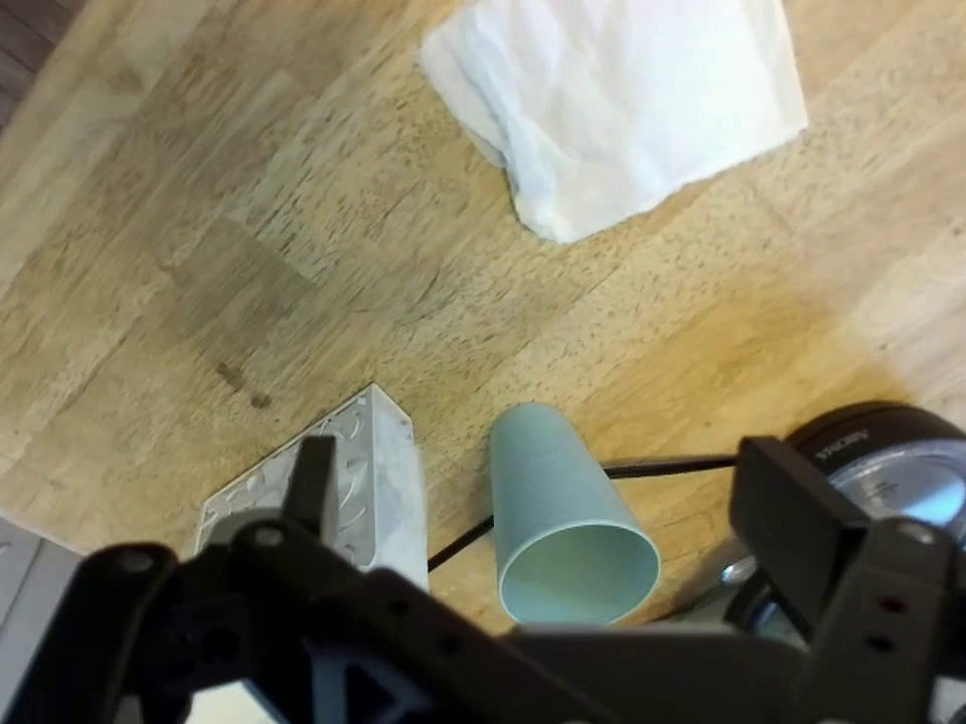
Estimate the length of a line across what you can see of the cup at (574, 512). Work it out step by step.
Actual span: about 7.5 cm
Endpoints: (494, 515), (631, 511)
Span in pixels = sqrt((631 - 494)^2 + (515 - 511)^2) = 137 px
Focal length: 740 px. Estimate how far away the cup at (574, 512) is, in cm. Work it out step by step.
Depth = focal length * actual span / span in pixels = 740 * 7.5 / 137 = 40.5 cm
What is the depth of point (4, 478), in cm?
49.6
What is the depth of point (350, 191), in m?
0.404
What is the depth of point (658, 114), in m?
0.380
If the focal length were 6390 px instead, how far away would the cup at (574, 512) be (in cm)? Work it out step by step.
Depth = focal length * actual span / span in pixels = 6390 * 7.5 / 137 = 349.8 cm
